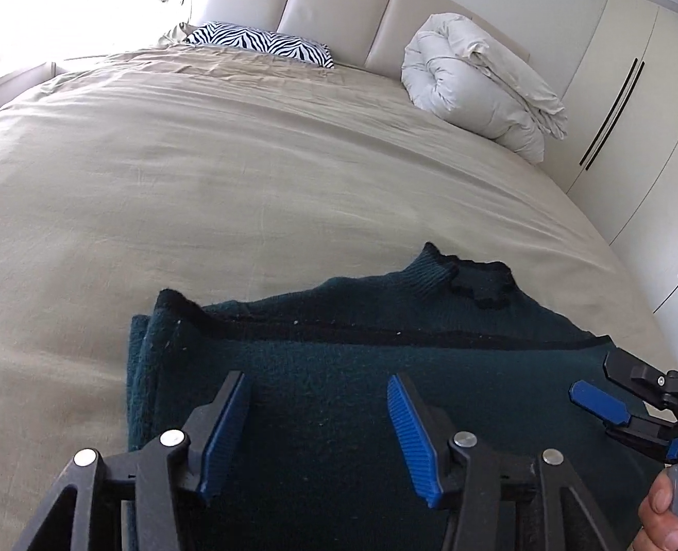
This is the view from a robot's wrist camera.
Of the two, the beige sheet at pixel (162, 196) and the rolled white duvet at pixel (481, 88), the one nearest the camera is the beige sheet.
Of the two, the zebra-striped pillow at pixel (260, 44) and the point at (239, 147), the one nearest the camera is the point at (239, 147).
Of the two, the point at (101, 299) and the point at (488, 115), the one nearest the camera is the point at (101, 299).
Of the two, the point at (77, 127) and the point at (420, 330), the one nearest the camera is the point at (420, 330).
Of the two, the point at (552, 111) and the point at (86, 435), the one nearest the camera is the point at (86, 435).
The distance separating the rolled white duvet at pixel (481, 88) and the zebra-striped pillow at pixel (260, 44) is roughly eighty-seven centimetres.
